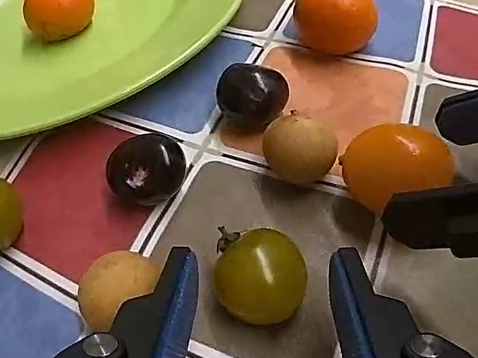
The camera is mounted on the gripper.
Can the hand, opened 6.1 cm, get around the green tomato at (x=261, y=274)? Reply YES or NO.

YES.

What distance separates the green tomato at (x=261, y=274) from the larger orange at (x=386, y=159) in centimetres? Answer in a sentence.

The segment joining the green tomato at (x=261, y=274) and the larger orange at (x=386, y=159) has a length of 5.4 cm.

